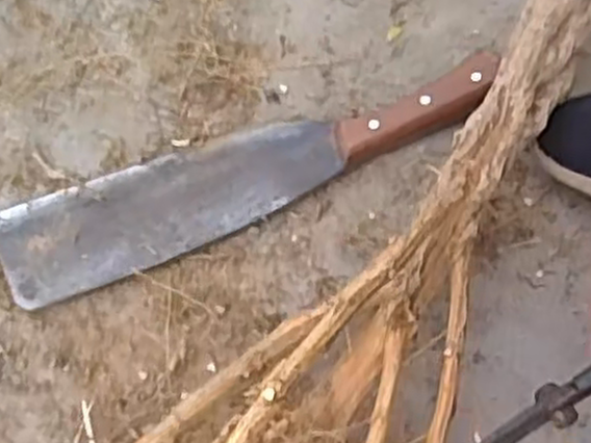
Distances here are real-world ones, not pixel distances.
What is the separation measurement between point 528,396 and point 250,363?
19.7 centimetres

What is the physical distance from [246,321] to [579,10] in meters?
0.301

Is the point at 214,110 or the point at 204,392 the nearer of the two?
the point at 204,392

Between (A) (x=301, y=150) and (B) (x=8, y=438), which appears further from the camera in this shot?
(A) (x=301, y=150)

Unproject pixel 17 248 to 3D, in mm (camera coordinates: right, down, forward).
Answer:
(-196, 19, 572)

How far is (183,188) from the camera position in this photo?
0.585m

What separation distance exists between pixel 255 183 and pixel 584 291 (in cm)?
23.7

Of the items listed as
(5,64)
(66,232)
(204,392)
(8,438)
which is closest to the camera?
(204,392)

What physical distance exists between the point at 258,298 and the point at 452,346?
0.142 metres

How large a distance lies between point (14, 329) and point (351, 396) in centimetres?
24.4

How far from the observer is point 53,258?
1.852 feet

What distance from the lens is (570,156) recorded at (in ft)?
1.818

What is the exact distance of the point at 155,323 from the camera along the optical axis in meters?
0.550

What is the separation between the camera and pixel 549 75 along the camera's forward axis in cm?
52.8

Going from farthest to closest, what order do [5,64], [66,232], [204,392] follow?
1. [5,64]
2. [66,232]
3. [204,392]

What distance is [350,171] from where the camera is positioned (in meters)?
0.586

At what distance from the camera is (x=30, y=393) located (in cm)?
53.4

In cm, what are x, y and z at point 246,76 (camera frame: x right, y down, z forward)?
(-3.8, -11.2, 62.8)

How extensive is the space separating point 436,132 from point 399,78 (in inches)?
2.45

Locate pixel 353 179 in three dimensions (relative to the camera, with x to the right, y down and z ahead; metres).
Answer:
(0.042, -0.031, 0.590)

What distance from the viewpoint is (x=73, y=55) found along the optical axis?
64.6 cm

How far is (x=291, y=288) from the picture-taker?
55.8cm
